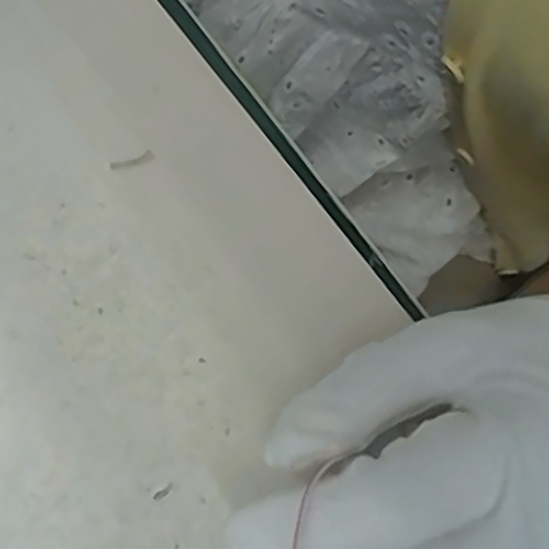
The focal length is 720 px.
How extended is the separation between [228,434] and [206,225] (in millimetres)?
68

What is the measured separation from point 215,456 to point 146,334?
44 millimetres

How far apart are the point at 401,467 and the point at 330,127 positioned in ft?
0.779

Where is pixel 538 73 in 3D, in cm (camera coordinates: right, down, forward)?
(9.1, -7.0, 25.8)

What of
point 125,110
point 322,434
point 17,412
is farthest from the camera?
point 125,110

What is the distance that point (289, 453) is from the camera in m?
0.197

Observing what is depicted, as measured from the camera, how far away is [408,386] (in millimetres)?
205

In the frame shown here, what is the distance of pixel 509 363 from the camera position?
0.652ft

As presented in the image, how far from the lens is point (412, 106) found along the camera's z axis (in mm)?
327

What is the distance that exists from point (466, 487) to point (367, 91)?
0.706 ft

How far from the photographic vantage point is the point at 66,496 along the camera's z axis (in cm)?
21.7

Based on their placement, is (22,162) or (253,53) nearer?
(22,162)

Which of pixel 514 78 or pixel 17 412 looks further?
pixel 514 78

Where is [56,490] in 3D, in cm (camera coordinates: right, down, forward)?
(-6.6, 6.6, 21.8)

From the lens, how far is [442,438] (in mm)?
186

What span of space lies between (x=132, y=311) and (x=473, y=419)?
0.356 ft

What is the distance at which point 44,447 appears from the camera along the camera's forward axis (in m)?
0.221

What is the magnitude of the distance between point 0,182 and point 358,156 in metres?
0.199

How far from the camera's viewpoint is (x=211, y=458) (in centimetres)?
22.6

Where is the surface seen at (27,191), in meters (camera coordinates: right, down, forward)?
(-0.084, -0.028, 0.239)

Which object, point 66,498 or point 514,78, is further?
point 514,78

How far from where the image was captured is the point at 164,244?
238 millimetres

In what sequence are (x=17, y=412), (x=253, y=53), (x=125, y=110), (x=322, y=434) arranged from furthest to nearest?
(x=253, y=53) > (x=125, y=110) > (x=17, y=412) > (x=322, y=434)
